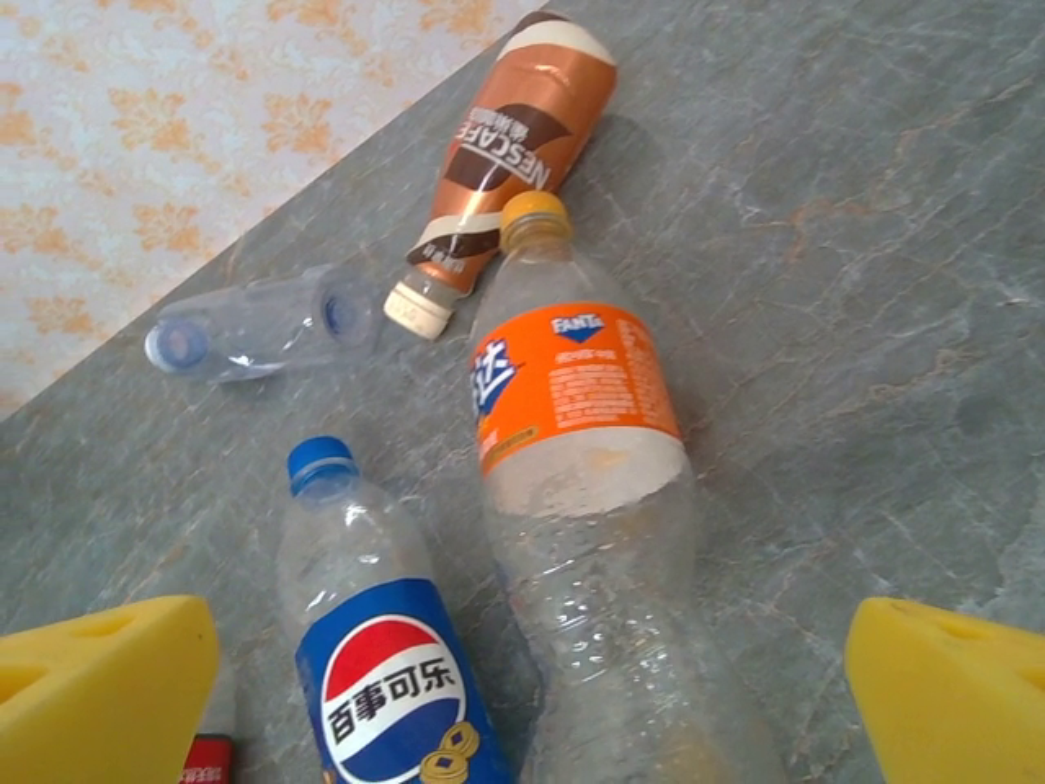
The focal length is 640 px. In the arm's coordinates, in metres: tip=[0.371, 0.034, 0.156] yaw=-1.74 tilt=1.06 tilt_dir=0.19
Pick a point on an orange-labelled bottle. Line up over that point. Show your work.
Orange-labelled bottle: pixel (570, 407)
Going straight down, the gripper lands at: (768, 684)
Error right in the image ≈ -0.030 m
Error up in the image ≈ 0.075 m
Image right, in the arm's axes = (cos(yaw), sin(yaw)) = (cos(-1.74), sin(-1.74)) = (-0.168, -0.986)
Image up, in the arm's axes = (-sin(yaw), cos(yaw)) = (0.986, -0.168)
Move = error right * image right + error up * image up = -0.030 * (-0.168, -0.986) + 0.075 * (0.986, -0.168) = (0.079, 0.017) m
Goal = tip + move = (0.371, 0.034) + (0.079, 0.017) = (0.450, 0.051) m
Distance to move = sqrt(0.079^2 + 0.017^2) = 0.081 m
Lined up before moving (within 0.02 m)? 0.081 >= 0.02, so no
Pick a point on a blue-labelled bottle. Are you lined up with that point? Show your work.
Blue-labelled bottle: pixel (386, 677)
Going straight down, the gripper lands at: (768, 684)
Error right in the image ≈ -0.109 m
Error up in the image ≈ 0.004 m
Image right, in the arm's axes = (cos(yaw), sin(yaw)) = (cos(-1.74), sin(-1.74)) = (-0.168, -0.986)
Image up, in the arm's axes = (-sin(yaw), cos(yaw)) = (0.986, -0.168)
Move = error right * image right + error up * image up = -0.109 * (-0.168, -0.986) + 0.004 * (0.986, -0.168) = (0.022, 0.107) m
Goal = tip + move = (0.371, 0.034) + (0.022, 0.107) = (0.393, 0.141) m
Distance to move = sqrt(0.022^2 + 0.107^2) = 0.109 m
Lined up (within 0.02 m)? 0.109 >= 0.02, so no
